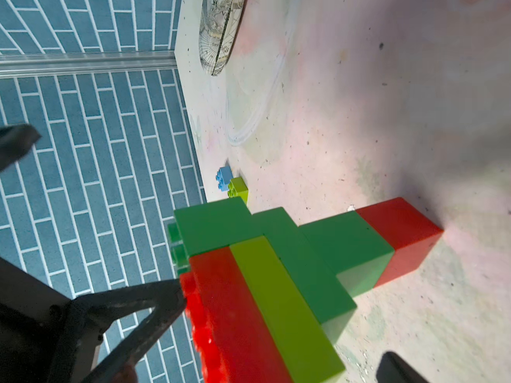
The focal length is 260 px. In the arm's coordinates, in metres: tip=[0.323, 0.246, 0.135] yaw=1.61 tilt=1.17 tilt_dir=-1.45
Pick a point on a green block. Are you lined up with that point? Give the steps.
Green block: at (329, 301)
Spot straight below the gripper: (336, 328)
Offset right in the picture ≈ -0.008 m
Offset up in the picture ≈ 0.007 m
Picture right, in the arm's axes = (cos(yaw), sin(yaw)) = (cos(1.61), sin(1.61)) = (-0.039, 0.999)
Picture up, in the arm's axes = (-sin(yaw), cos(yaw)) = (-0.999, -0.039)
Move = offset right × picture right + offset up × picture up = -0.008 × (-0.039, 0.999) + 0.007 × (-0.999, -0.039) = (-0.007, -0.008) m
Target = tip + move = (0.323, 0.246) + (-0.007, -0.008) = (0.316, 0.238) m
Distance to move = √((-0.007)² + (-0.008)²) = 0.011 m
Lined up (within 0.02 m)? 0.011 < 0.02, so yes
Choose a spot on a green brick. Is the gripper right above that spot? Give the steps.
Green brick: at (215, 225)
Spot straight below the gripper: (336, 328)
Offset right in the picture ≈ -0.056 m
Offset up in the picture ≈ 0.021 m
Picture right, in the arm's axes = (cos(yaw), sin(yaw)) = (cos(1.61), sin(1.61)) = (-0.039, 0.999)
Picture up, in the arm's axes = (-sin(yaw), cos(yaw)) = (-0.999, -0.039)
Move = offset right × picture right + offset up × picture up = -0.056 × (-0.039, 0.999) + 0.021 × (-0.999, -0.039) = (-0.019, -0.057) m
Target = tip + move = (0.323, 0.246) + (-0.019, -0.057) = (0.304, 0.189) m
Distance to move = √((-0.019)² + (-0.057)²) = 0.060 m
Lined up (within 0.02 m)? 0.060 ≥ 0.02, so no
